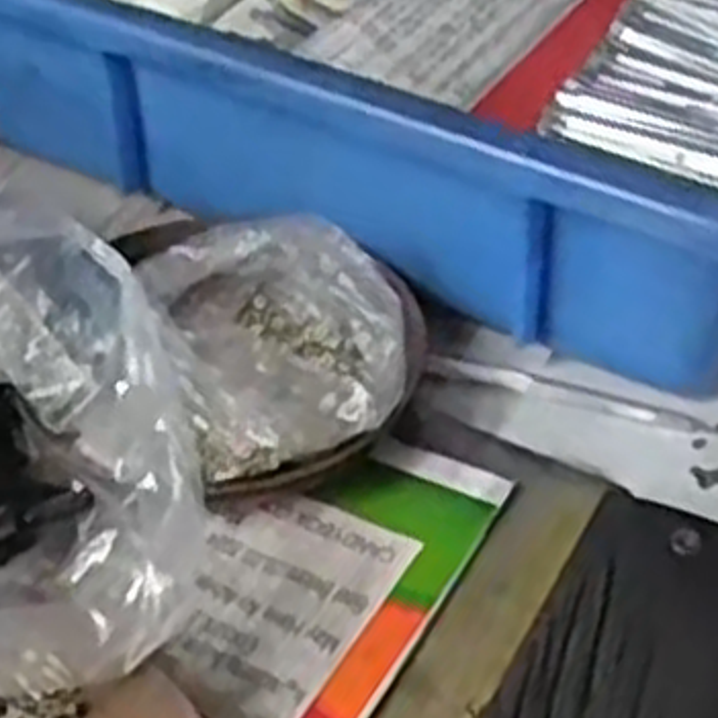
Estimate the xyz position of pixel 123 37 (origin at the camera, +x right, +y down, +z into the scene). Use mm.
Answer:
(-71, -97, 431)

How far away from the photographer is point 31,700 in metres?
0.320

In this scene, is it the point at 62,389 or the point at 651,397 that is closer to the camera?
the point at 62,389

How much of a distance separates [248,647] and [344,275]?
111 mm

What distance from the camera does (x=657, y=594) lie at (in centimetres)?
34.6

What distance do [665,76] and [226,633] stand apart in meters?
0.271

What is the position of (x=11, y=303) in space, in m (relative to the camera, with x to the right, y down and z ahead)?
(-0.094, -0.015, 0.383)

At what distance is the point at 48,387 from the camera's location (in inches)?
14.67

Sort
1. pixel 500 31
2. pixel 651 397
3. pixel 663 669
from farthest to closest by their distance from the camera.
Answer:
pixel 500 31, pixel 651 397, pixel 663 669

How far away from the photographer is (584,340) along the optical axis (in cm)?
42.2

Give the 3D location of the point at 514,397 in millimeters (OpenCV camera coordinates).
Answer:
(45, 11, 414)

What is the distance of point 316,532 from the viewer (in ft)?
1.227

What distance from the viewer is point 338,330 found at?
403 millimetres

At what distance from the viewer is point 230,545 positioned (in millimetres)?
371

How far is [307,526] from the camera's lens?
375 millimetres

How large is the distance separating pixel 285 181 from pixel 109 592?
147 millimetres

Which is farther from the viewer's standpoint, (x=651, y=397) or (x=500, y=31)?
(x=500, y=31)

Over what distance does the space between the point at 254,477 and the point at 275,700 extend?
0.209ft

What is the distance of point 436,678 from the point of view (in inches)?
13.40

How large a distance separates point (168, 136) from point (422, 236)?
9.5 centimetres

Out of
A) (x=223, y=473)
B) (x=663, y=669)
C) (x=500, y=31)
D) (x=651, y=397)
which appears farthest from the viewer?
(x=500, y=31)

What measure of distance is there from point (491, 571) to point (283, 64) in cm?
15.7

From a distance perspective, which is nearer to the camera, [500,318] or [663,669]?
[663,669]
